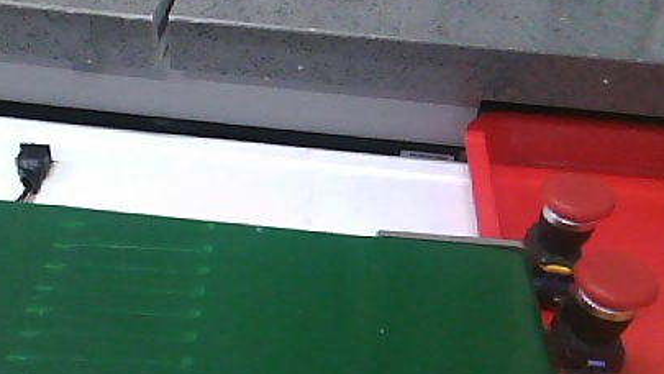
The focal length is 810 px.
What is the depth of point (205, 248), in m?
0.407
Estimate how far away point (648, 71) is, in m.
0.509
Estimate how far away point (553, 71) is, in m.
0.518
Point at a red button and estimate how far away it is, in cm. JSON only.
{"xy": [613, 279], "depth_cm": 38.2}
